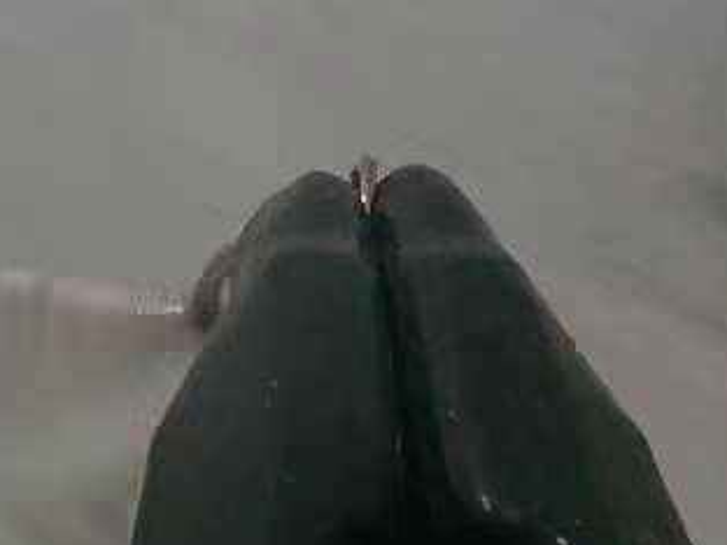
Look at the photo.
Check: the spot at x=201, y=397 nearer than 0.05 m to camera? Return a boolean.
False
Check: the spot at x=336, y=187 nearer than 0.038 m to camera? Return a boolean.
False
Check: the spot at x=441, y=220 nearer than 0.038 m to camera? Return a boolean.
False
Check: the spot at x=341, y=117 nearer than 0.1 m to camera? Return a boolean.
False
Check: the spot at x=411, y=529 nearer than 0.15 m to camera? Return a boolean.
True
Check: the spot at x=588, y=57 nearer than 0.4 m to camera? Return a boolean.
True
